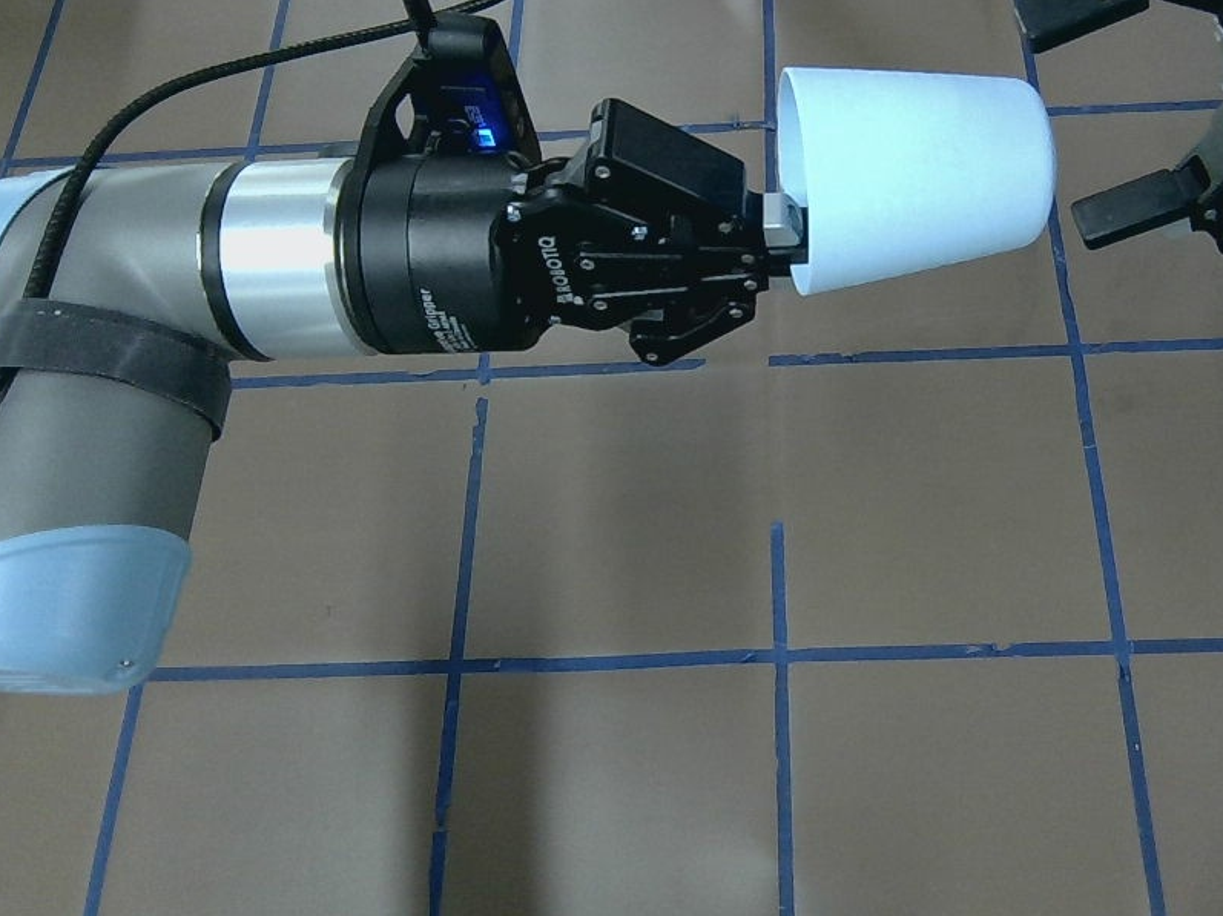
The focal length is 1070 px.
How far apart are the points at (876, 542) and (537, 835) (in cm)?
31.8
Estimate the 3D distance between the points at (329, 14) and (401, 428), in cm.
45.9
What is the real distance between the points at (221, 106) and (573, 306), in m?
0.793
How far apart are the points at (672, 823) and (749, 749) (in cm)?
7.2
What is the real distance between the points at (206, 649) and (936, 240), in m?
0.699
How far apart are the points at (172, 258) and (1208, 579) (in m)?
0.712
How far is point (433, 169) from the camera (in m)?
0.385
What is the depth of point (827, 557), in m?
0.814
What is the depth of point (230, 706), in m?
0.795
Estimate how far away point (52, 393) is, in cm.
35.4
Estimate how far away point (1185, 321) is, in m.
0.874
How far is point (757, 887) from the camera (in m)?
0.720
